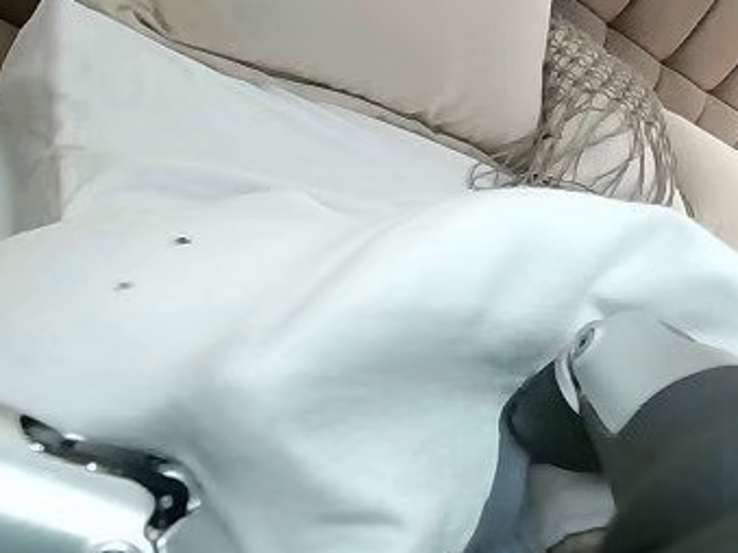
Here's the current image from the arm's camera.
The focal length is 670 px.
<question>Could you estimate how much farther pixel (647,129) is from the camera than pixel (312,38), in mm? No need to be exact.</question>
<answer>304 mm</answer>
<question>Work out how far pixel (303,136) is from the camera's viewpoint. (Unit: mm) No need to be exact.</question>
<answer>785 mm</answer>
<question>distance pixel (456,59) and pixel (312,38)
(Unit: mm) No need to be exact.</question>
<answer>227 mm</answer>
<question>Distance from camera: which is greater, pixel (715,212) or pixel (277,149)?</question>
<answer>pixel (715,212)</answer>
